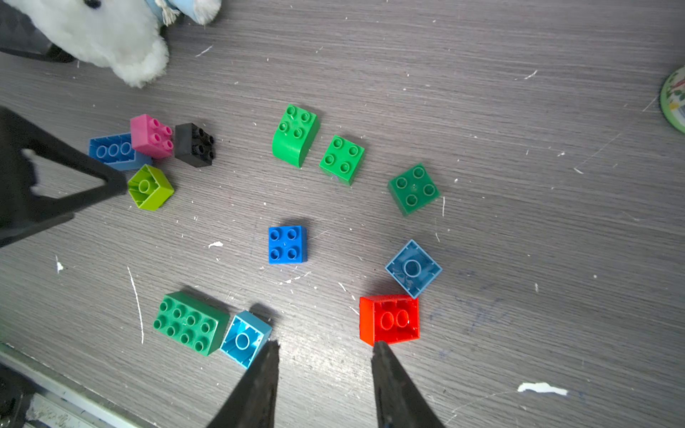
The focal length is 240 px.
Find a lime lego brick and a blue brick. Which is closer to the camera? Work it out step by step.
Lime lego brick: pixel (298, 127), depth: about 22.6 cm
Blue brick: pixel (412, 268), depth: about 19.3 cm
Comparison: 19.3 < 22.6
Closer: blue brick
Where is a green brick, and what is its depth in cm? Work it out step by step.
Location: (189, 320)
Opposite edges: (159, 307), (223, 338)
Size in the image = sqrt((223 - 159)^2 + (338 - 307)^2) = 71 px
Real size: about 6.7 cm
Depth = focal length * real size / size in the image = 240 * 6.7 / 71 = 22.6 cm
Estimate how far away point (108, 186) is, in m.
0.19
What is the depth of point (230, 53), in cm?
27.6
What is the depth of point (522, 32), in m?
0.22
